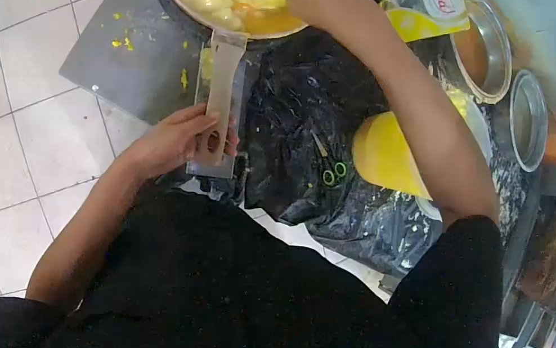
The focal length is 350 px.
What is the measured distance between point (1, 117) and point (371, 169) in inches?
56.99

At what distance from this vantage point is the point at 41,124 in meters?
1.21

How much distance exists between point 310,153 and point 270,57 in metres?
0.22

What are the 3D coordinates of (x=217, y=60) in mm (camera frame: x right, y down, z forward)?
(-79, -156, 455)

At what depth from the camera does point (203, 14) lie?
449 millimetres

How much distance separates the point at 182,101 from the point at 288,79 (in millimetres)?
226

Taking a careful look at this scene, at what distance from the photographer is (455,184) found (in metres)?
0.30

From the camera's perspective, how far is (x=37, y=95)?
1188 millimetres

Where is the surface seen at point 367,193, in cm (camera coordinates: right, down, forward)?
(21.1, 4.7, 79.6)

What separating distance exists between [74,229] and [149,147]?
14.0 centimetres

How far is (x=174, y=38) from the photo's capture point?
0.63 metres

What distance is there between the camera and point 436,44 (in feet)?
2.61

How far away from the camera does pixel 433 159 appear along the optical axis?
0.30 metres

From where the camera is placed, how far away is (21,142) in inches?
46.11

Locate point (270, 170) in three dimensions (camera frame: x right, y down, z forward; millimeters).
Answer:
(-15, -7, 707)

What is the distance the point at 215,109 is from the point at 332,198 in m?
0.40

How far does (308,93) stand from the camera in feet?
2.41
